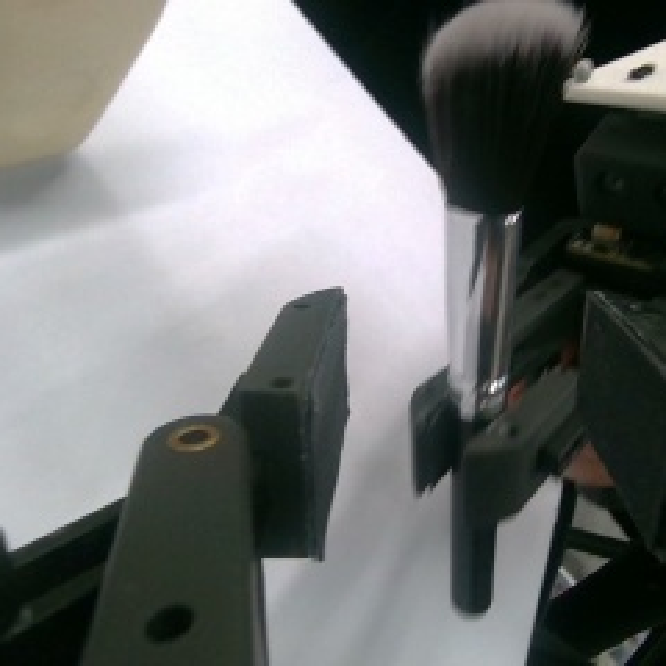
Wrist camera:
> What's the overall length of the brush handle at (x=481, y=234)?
44 mm.
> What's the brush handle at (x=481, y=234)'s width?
13 mm.
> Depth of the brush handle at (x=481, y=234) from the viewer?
118 mm.
